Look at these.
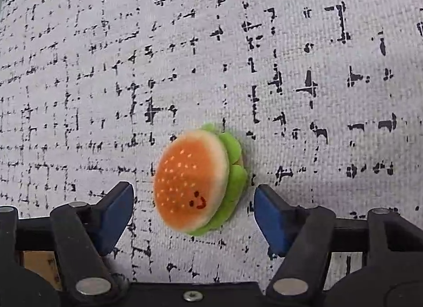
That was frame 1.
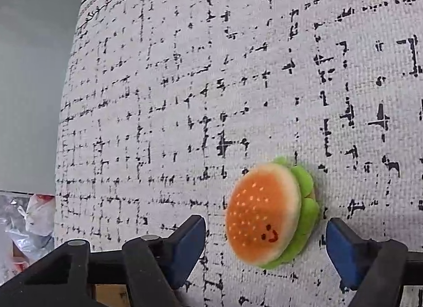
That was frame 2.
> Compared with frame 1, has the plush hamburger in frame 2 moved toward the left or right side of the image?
Right
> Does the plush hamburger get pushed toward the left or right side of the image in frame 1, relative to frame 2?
Left
